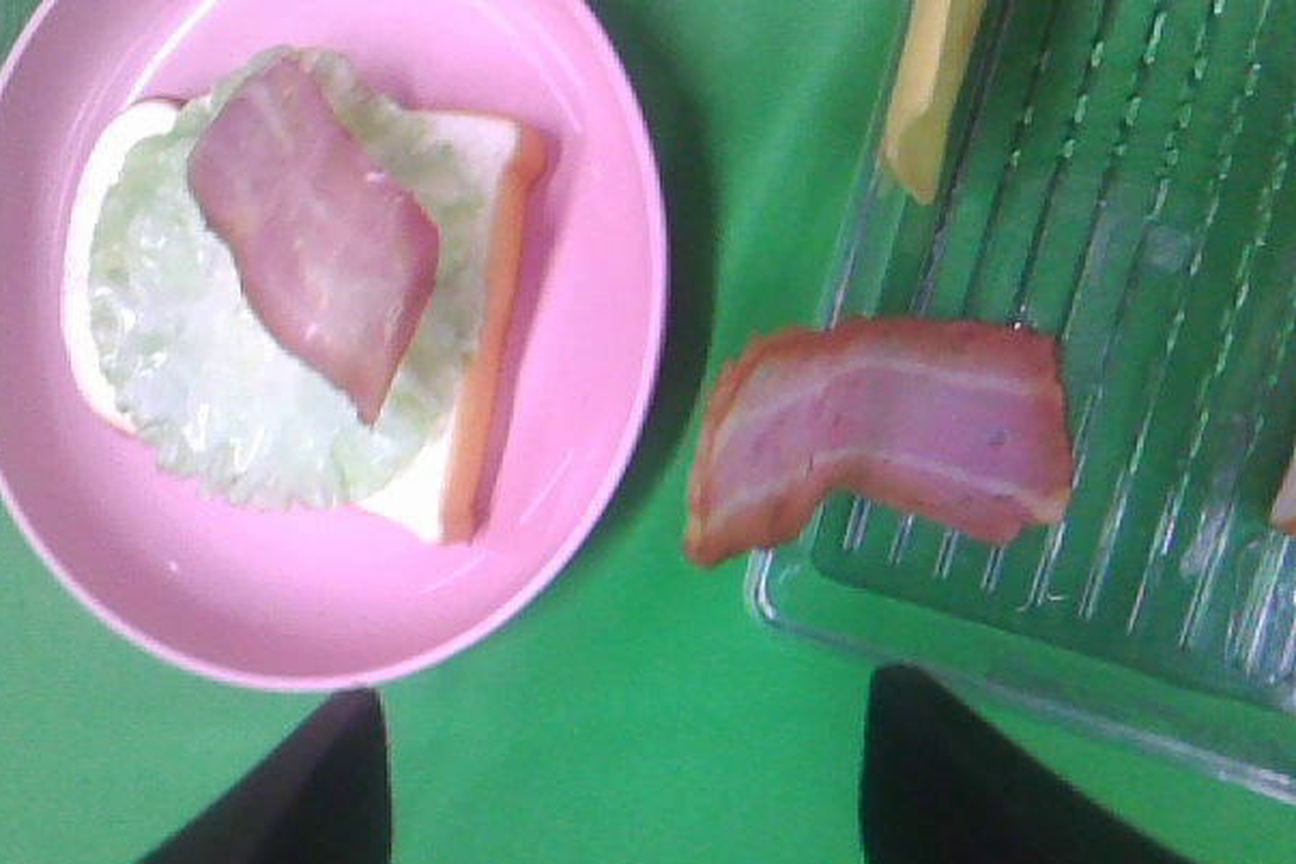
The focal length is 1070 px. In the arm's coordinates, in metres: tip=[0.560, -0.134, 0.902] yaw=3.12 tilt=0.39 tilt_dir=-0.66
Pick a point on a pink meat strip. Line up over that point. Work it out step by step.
Pink meat strip: pixel (334, 246)
Going straight down, the gripper lands at: (793, 523)
Gap right in the picture ~ -0.094 m
Gap up in the picture ~ 0.065 m
Picture right, in the arm's axes = (cos(yaw), sin(yaw)) = (cos(3.12), sin(3.12)) = (-1.000, 0.022)
Picture up, in the arm's axes = (-sin(yaw), cos(yaw)) = (-0.022, -1.000)
Move = gap right * picture right + gap up * picture up = -0.094 * (-1.000, 0.022) + 0.065 * (-0.022, -1.000) = (0.093, -0.067) m
New position = tip + move = (0.560, -0.134) + (0.093, -0.067) = (0.653, -0.201) m
Length of the move = sqrt(0.093**2 + (-0.067)**2) = 0.115 m
Lined up already (within 0.02 m)? 0.115 >= 0.02, so no
